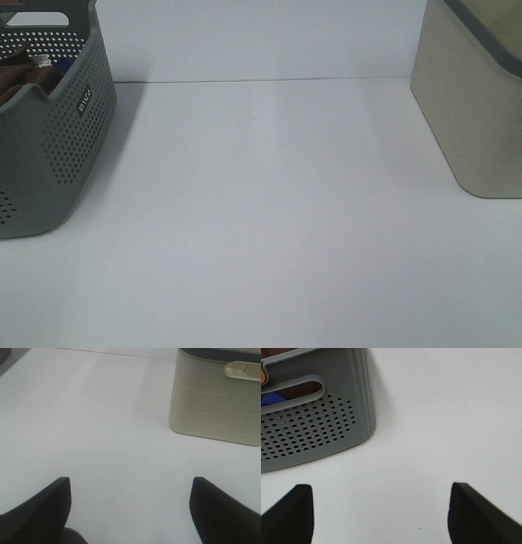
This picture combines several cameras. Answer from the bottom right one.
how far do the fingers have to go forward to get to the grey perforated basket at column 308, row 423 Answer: about 25.0 cm
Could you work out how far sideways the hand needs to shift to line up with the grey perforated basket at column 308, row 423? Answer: left: 8.5 cm
